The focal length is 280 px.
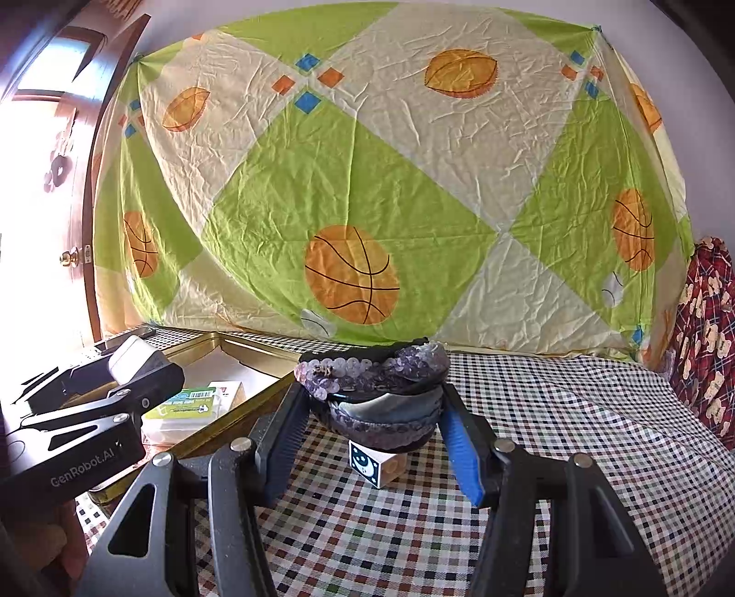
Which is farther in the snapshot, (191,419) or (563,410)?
(563,410)

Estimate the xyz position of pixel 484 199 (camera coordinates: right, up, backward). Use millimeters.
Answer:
(176, 181, -386)

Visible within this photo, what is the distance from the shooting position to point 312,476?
20.7cm

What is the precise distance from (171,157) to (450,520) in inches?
28.67

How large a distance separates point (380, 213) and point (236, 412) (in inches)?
13.28

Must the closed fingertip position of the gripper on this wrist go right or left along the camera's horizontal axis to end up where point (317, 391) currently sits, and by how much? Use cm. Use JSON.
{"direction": "left", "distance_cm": 2.2}

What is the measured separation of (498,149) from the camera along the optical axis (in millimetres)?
361

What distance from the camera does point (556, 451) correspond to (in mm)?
217

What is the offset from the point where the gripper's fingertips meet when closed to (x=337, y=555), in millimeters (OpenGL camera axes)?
(-23, -119, -4)

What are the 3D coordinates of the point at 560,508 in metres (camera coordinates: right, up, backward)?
(0.053, -0.054, -0.052)

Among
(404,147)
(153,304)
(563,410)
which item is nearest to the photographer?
(563,410)

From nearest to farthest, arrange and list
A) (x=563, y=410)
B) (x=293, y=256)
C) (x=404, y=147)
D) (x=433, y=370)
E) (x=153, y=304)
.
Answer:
(x=433, y=370) < (x=563, y=410) < (x=404, y=147) < (x=293, y=256) < (x=153, y=304)

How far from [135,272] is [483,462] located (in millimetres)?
744

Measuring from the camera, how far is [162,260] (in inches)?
19.24

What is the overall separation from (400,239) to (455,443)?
0.368 m

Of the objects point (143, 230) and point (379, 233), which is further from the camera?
point (143, 230)

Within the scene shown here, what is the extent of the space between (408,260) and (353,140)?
0.215m

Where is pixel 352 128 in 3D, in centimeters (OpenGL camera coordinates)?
(-3.1, 30.1, -38.0)

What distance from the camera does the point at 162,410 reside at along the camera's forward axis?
0.611 ft

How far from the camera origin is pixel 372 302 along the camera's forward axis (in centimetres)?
44.8

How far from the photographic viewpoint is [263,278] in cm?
47.1

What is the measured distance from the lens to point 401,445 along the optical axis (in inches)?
4.02

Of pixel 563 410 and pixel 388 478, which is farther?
pixel 563 410

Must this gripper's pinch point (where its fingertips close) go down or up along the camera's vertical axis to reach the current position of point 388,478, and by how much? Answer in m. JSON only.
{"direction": "down", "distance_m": 0.095}

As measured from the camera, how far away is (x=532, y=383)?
35.5 cm

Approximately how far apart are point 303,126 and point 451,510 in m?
0.540

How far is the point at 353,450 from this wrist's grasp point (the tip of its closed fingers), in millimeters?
112
